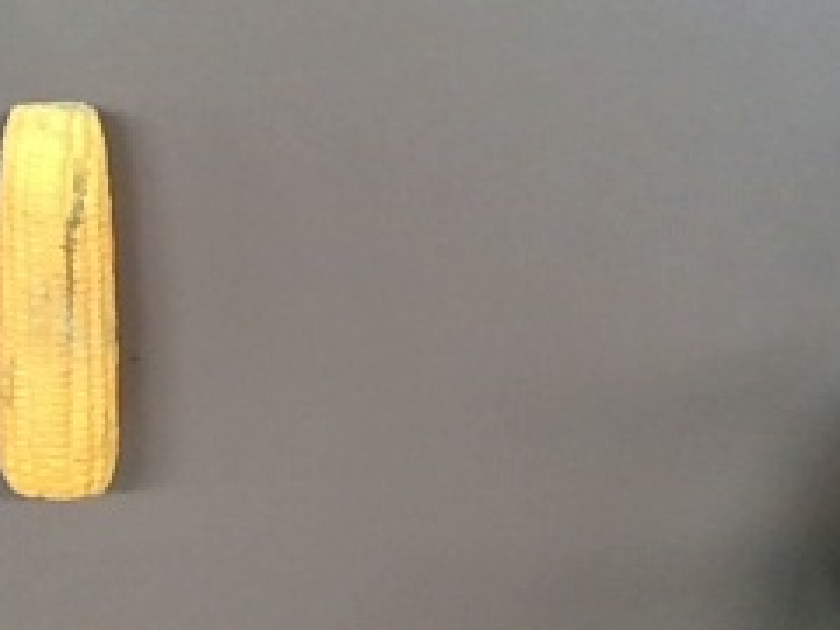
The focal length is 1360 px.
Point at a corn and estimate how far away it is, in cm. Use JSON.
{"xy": [57, 295], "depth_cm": 51.4}
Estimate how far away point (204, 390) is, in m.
0.57
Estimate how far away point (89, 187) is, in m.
0.51
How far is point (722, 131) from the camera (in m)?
0.54
